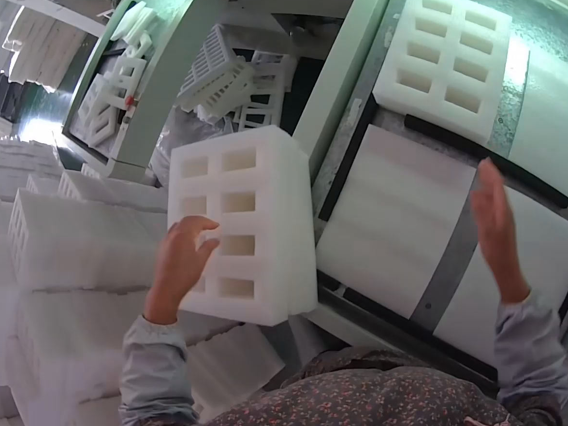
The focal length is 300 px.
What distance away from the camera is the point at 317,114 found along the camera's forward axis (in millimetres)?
613

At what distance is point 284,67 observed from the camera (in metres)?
1.506

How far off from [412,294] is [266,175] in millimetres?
342

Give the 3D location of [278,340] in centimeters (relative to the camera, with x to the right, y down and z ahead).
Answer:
(-2.5, 66.6, 146.1)

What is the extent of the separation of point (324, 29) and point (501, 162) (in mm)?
1185

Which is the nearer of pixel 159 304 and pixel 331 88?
pixel 159 304

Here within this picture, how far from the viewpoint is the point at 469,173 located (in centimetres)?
48.7

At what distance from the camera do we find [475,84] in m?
0.424

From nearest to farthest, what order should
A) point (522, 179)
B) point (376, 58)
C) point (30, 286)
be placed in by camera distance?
point (522, 179), point (376, 58), point (30, 286)

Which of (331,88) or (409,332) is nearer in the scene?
(409,332)

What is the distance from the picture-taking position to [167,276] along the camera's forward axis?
35.4 cm

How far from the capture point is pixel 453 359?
474 millimetres

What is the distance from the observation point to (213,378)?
3.681ft

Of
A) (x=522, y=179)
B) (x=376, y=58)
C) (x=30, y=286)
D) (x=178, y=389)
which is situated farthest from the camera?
(x=30, y=286)

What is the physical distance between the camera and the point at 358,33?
579mm

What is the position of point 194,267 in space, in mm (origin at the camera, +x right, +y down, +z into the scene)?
(-119, 72, 378)

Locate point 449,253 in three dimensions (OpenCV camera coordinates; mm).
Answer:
(306, 69, 487)

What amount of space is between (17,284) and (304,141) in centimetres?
104.6

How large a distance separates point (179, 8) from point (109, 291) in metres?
1.183

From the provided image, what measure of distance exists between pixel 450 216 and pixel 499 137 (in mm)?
200

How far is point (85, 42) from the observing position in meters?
3.375

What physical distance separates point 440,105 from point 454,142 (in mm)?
80
